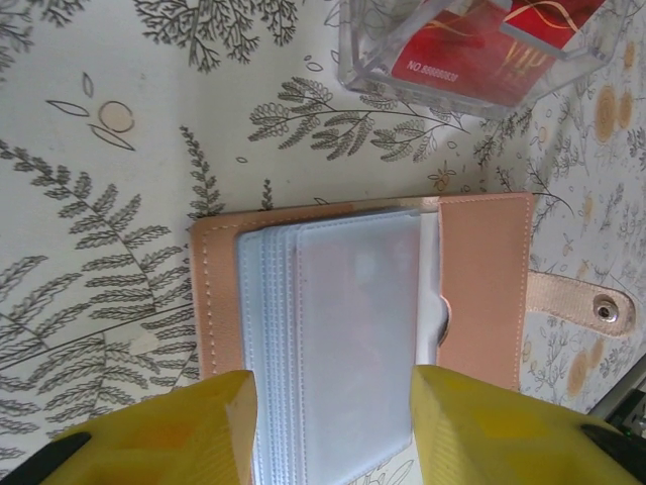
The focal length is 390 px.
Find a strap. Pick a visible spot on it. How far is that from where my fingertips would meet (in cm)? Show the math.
Where the fingertips would meet: at (334, 387), depth ≈ 9.4 cm
Strap: at (604, 310), depth ≈ 17.3 cm
Ahead = object depth - fingertip depth = 17.3 - 9.4 = 7.9 cm
Right of the fingertips ≈ 12.2 cm
Down from the fingertips ≈ -0.4 cm
Straight-line distance = √(ahead² + right² + down²) = √(7.9² + 12.2² + (-0.4)²) = 14.5 cm
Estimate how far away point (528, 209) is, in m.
0.18
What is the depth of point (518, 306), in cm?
19.2
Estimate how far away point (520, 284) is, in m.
0.19
